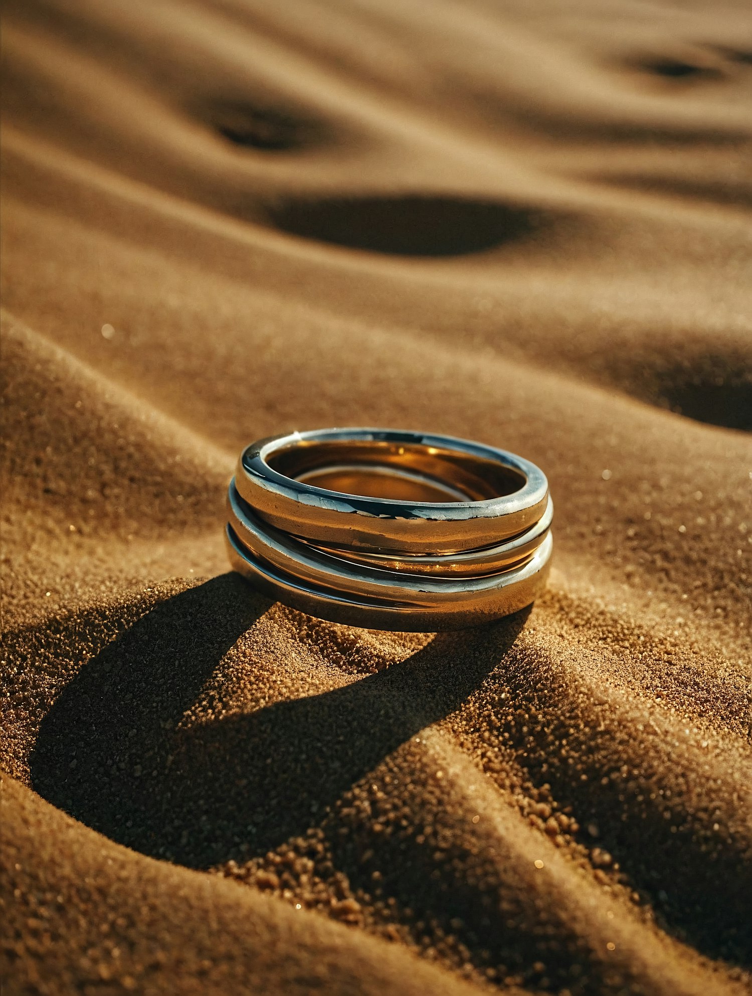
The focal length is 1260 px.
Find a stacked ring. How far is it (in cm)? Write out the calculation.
Position in the image: (389, 527)
Endpoints: (228, 512), (551, 542)
Size in pixels = √((551 − 228)² + (542 − 512)²) = 324 px
Real size ≈ 2.2 cm
Depth = focal length × real size / size in pixels = 1260 × 2.2 / 324 = 8.6 cm
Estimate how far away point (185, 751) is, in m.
0.07
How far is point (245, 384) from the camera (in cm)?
11.4
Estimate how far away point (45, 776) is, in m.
0.07
